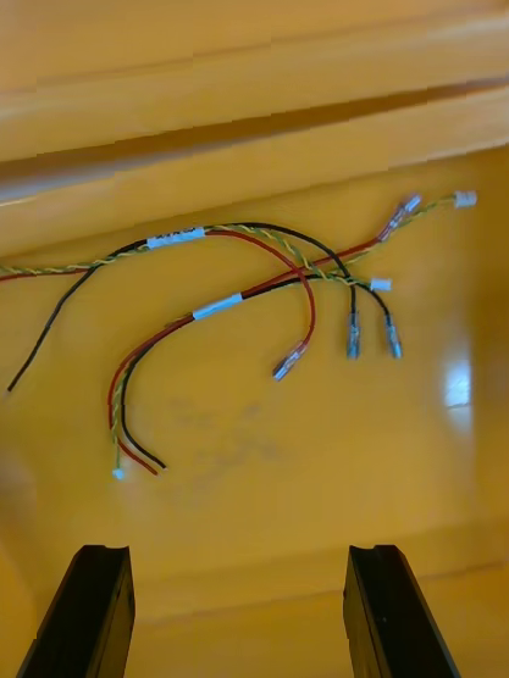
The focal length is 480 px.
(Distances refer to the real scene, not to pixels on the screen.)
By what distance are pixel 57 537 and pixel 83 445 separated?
0.07 m

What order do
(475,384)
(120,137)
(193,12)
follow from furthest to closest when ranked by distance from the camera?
1. (475,384)
2. (193,12)
3. (120,137)

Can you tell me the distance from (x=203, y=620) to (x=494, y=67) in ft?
1.09

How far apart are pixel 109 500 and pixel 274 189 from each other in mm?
206

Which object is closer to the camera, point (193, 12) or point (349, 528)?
point (193, 12)

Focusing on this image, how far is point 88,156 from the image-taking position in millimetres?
127

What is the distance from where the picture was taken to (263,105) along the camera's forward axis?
121mm

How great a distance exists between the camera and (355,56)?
118 mm

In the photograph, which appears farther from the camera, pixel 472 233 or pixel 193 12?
pixel 472 233

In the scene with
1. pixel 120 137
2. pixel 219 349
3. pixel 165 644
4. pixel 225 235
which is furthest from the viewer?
pixel 165 644

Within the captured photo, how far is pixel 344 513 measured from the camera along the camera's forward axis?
28.3 centimetres

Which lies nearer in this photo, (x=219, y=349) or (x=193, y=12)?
(x=193, y=12)

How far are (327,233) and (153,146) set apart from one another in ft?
0.32

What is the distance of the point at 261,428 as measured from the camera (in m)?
0.25

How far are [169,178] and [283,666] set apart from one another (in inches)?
11.38

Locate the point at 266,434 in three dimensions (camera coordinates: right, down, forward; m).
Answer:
(0.006, 0.050, 0.252)

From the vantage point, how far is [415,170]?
0.641ft

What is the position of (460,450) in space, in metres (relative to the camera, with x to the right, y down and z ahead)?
(0.113, 0.061, 0.268)

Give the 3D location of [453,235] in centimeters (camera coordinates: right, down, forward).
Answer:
(8.6, -4.5, 21.0)

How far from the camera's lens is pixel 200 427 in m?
0.25

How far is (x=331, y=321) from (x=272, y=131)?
11.3 cm

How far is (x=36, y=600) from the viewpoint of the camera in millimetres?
300

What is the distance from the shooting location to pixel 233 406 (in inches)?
9.54
